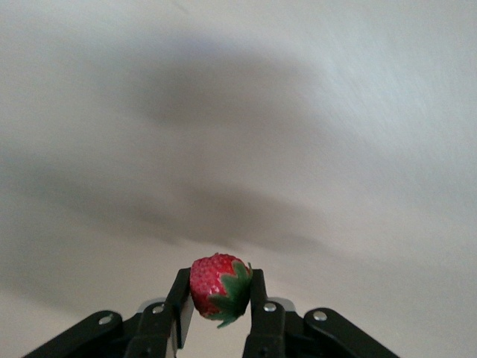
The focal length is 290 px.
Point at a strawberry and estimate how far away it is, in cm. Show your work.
Location: (220, 277)
Endpoints: (216, 319), (223, 253)
Span in pixels = √((223 - 216)² + (319 - 253)²) = 66 px
Real span ≈ 2.9 cm
Depth = focal length × real span / span in pixels = 290 × 2.9 / 66 = 12.7 cm
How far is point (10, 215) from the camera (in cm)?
21.6
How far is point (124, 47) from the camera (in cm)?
16.7
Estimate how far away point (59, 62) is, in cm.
17.5
